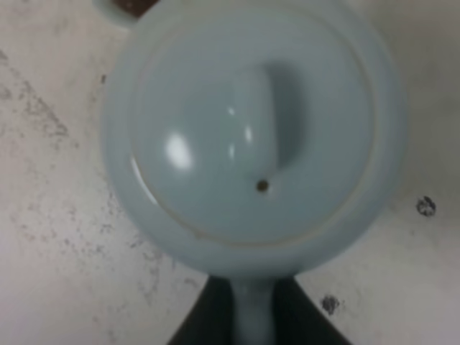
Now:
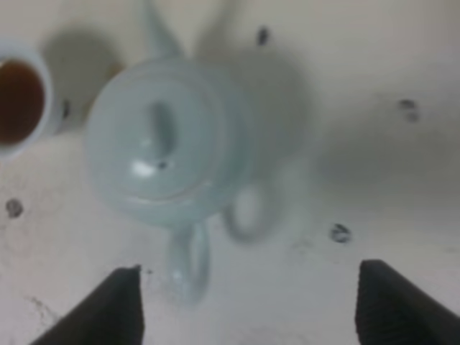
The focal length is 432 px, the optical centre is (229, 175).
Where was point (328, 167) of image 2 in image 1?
[435, 138]
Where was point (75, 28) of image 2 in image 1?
out of view
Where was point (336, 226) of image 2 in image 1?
[423, 196]
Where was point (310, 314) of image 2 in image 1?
[369, 269]
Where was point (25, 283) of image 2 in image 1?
[101, 161]
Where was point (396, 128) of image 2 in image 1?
out of view
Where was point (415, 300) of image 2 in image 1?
on the gripper
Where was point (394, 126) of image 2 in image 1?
out of view
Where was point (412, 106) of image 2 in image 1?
out of view
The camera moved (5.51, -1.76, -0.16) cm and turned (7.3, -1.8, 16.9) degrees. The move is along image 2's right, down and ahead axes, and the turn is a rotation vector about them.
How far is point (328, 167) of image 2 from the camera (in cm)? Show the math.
Same point in image 1: (435, 138)
Lens distortion: small
Corrected for the turn = (435, 138) rotated by (-7.3, 1.8, -16.9) degrees = (437, 132)
Parallax in x = 437 − 328 = 109 px
Pixels from centre = 437 − 229 = 208 px
Depth = (focal length × move right − pixels from centre × move ahead) / parallax = (432 × 5.51 − 208 × (-0.16)) / 109 = (2380.32 − (-33.28)) / 109 = 2413.6 / 109 = 22.1 cm
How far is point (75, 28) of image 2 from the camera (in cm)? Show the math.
Same point in image 1: out of view, so can't triangulate
Depth by eye ≈ 24.0 cm
